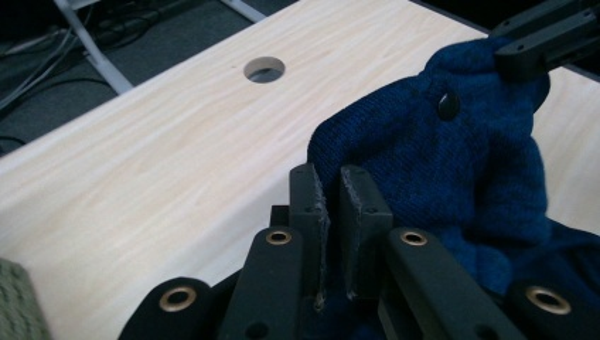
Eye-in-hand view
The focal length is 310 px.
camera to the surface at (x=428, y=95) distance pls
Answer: 12.4 centimetres
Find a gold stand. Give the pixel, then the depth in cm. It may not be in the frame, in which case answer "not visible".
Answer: not visible
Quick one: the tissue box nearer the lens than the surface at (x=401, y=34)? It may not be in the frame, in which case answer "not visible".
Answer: not visible
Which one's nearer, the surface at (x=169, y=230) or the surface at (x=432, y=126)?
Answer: the surface at (x=432, y=126)
